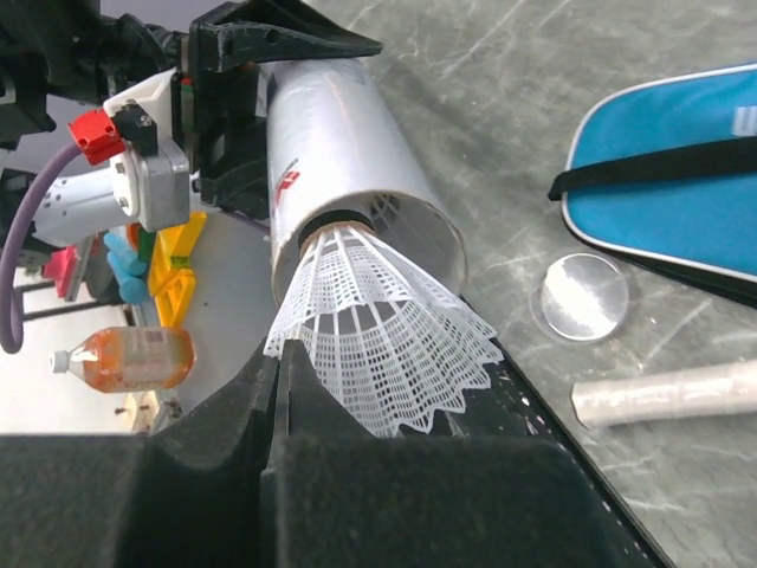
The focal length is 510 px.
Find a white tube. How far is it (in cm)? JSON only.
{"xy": [748, 387], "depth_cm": 25.4}
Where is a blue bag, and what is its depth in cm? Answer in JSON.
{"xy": [674, 189], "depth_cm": 29.5}
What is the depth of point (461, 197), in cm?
43.3
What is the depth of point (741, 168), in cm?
27.2
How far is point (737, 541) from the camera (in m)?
0.275
